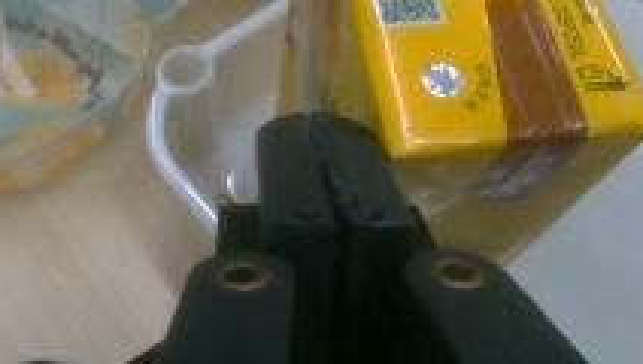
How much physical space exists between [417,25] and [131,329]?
12.9cm

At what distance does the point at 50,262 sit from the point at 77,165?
0.033m

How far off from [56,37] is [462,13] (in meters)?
0.150

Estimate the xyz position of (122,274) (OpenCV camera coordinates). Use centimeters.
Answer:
(-5.9, 2.7, 19.2)

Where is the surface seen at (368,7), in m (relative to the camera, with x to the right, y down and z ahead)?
(0.007, -0.026, 0.098)

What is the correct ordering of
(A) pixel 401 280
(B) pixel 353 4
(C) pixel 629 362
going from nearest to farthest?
(A) pixel 401 280
(B) pixel 353 4
(C) pixel 629 362

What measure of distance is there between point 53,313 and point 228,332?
0.141 metres

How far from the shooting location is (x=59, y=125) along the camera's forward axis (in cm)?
18.3

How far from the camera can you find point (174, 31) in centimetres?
23.4

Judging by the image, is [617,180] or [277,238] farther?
[617,180]

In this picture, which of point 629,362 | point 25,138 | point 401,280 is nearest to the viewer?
point 401,280

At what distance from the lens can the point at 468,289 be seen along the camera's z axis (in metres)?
0.073

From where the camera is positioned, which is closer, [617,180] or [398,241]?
[398,241]

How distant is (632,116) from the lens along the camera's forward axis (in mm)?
116

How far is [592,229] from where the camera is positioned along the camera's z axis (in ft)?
0.717

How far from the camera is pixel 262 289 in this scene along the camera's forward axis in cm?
7.1

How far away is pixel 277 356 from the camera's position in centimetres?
6.2

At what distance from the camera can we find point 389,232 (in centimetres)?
7.9

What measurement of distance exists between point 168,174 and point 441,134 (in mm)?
91

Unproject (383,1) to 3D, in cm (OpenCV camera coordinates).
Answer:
(0.9, -2.7, 9.8)

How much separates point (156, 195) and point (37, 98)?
0.053m

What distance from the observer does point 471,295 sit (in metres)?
0.072

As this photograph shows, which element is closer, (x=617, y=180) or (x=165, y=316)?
(x=165, y=316)
